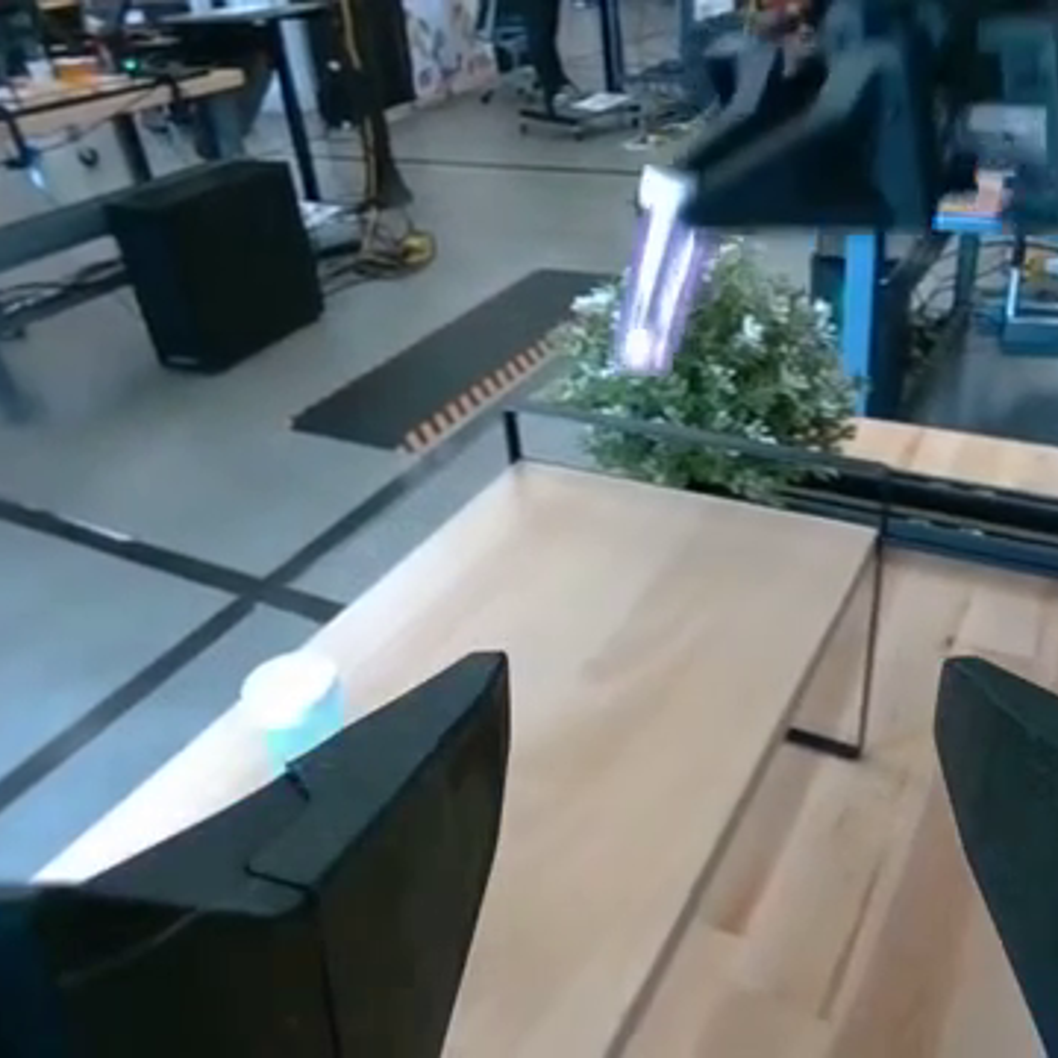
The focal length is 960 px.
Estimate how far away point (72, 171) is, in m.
3.770
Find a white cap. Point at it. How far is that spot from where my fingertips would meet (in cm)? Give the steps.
Where the fingertips would meet: at (744, 703), depth ≈ 11.0 cm
White cap: at (286, 686), depth ≈ 28.6 cm
Ahead = object depth − fingertip depth = 28.6 − 11.0 = 17.6 cm
Right of the fingertips ≈ -12.1 cm
Down from the fingertips ≈ 2.6 cm
Distance = √(ahead² + right² + down²) = √(17.6² + (-12.1)² + 2.6²) = 21.5 cm
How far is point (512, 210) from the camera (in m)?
4.571
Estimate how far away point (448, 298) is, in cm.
363.8
